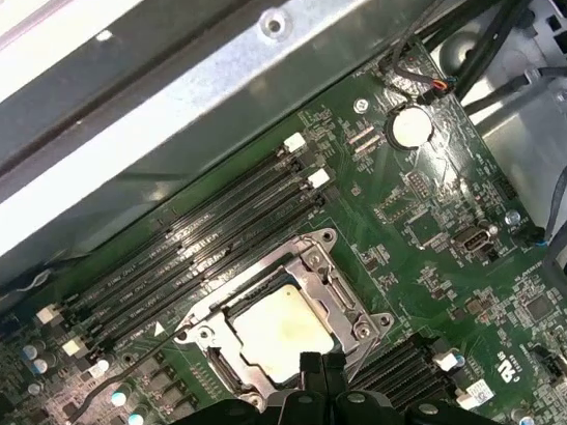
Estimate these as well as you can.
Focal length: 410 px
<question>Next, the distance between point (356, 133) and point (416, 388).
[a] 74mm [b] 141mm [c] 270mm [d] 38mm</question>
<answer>b</answer>
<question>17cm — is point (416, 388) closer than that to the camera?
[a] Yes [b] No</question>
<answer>b</answer>
